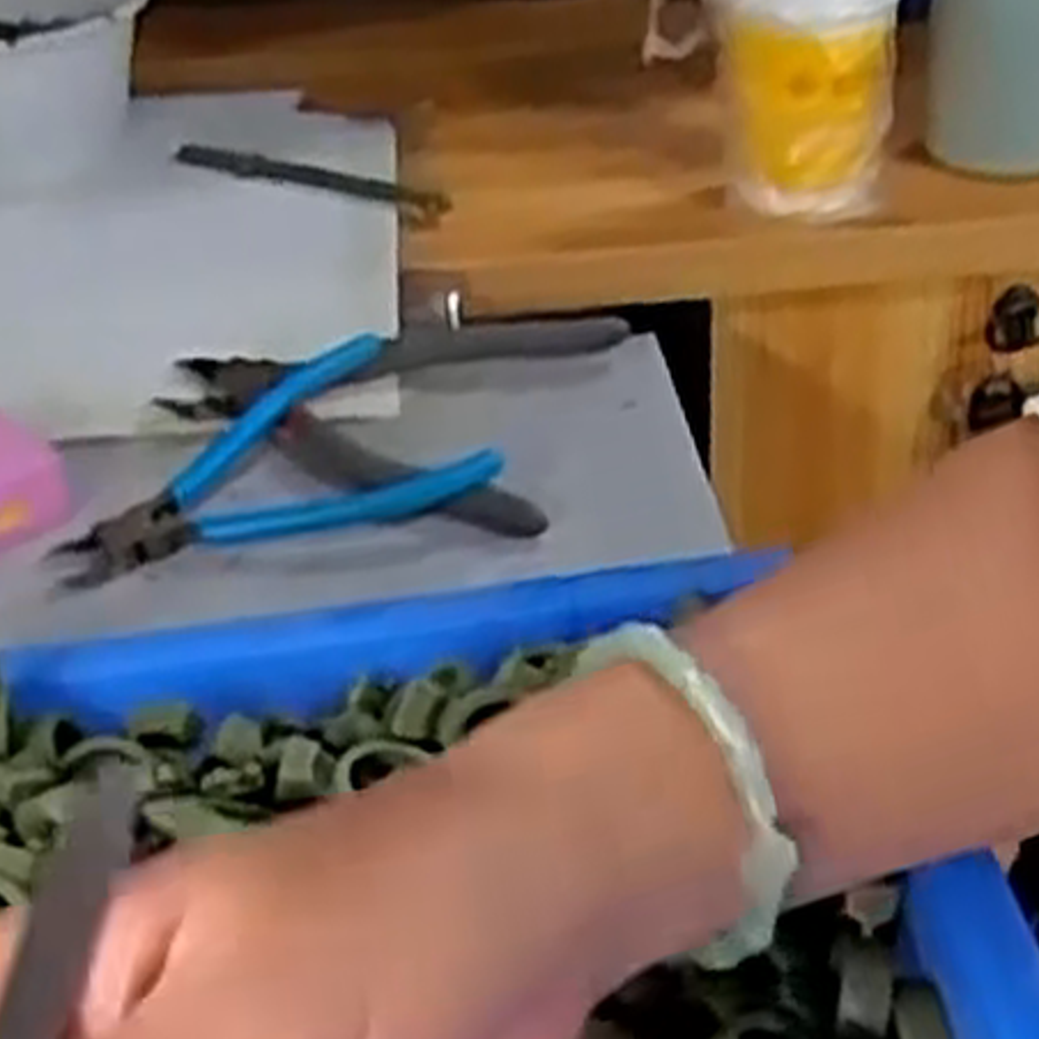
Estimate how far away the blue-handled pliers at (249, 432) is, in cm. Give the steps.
Edge pixels: (54, 554), (501, 466)
Real size across the view ≈ 16.6 cm
Apparent size = √((501 − 54)² + (554 − 466)²) = 456 px
Focal length ≈ 1820 px
Depth = focal length × real size ÷ apparent size = 1820 × 16.6 ÷ 456 = 66.3 cm
